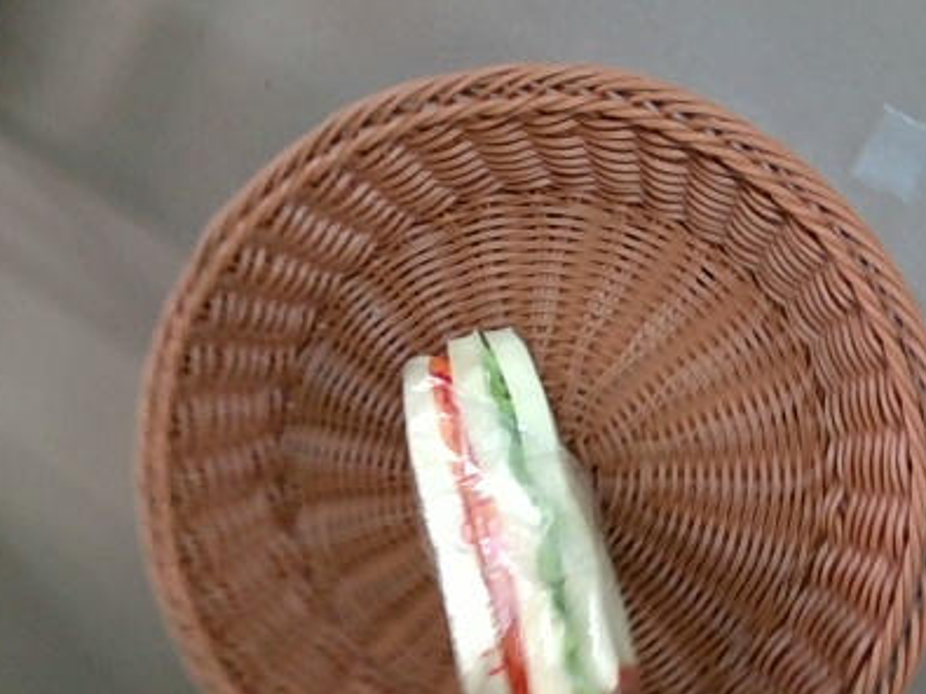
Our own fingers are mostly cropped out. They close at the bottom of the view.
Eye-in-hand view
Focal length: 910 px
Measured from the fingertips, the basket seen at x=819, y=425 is 21.6 centimetres away.
